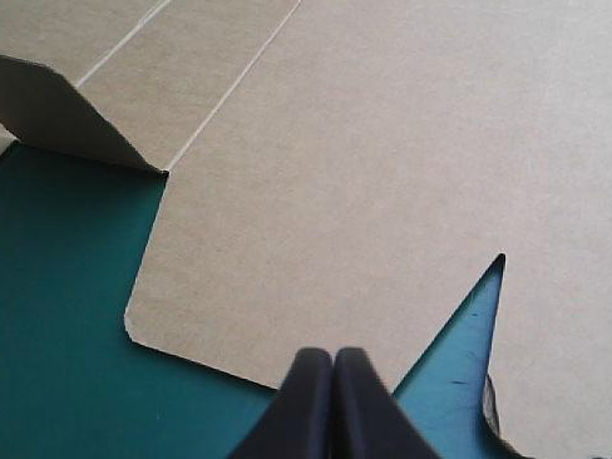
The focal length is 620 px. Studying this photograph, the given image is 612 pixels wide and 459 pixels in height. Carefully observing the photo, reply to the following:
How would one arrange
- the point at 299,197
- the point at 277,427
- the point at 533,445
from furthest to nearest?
the point at 299,197 → the point at 533,445 → the point at 277,427

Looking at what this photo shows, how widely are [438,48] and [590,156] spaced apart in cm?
11.4

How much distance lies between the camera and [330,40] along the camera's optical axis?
0.38 meters

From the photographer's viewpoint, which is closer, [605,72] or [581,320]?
[581,320]

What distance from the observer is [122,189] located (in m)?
0.33

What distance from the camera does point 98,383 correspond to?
0.848 feet

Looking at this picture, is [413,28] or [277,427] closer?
[277,427]

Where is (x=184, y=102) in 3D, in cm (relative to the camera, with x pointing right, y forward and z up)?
(-6.9, 35.9, 7.3)

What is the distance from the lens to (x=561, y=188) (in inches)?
11.35

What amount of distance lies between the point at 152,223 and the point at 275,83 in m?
0.11

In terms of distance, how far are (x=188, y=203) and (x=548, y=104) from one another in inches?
7.70

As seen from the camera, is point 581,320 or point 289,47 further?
point 289,47

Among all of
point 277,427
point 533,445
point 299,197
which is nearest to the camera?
point 277,427

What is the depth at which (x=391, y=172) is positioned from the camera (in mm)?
302

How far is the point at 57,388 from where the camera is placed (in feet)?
0.85

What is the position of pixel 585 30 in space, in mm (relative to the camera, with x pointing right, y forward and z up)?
(166, 367, 119)

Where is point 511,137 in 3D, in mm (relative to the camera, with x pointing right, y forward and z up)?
(104, 313, 47)

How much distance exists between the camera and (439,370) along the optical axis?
0.25 metres

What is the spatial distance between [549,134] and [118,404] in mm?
239

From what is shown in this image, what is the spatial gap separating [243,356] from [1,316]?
0.11 meters

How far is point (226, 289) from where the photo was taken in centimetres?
27.4

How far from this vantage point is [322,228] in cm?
29.5

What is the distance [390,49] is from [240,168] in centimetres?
12.3
